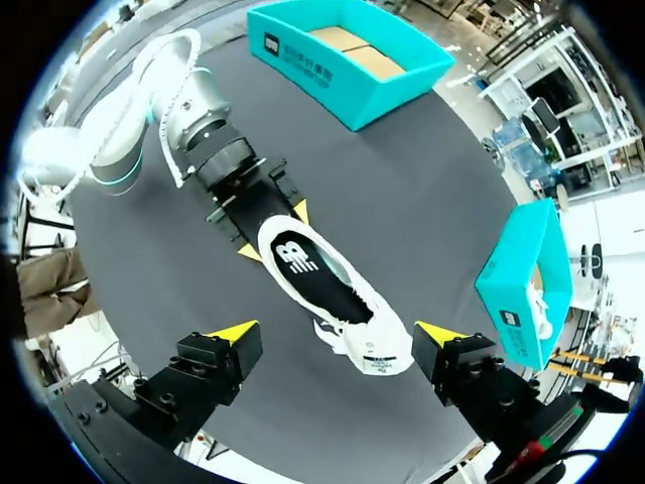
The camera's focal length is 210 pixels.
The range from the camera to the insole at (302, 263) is eleven inches.
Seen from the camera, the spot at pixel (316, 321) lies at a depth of twelve inches.
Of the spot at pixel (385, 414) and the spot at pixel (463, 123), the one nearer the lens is the spot at pixel (385, 414).
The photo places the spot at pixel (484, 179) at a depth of seventeen inches.
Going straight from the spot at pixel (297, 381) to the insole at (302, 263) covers eight inches.
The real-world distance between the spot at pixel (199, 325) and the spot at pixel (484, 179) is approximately twenty-seven inches.
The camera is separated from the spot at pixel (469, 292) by fifteen inches.
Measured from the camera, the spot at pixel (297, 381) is twelve inches away.
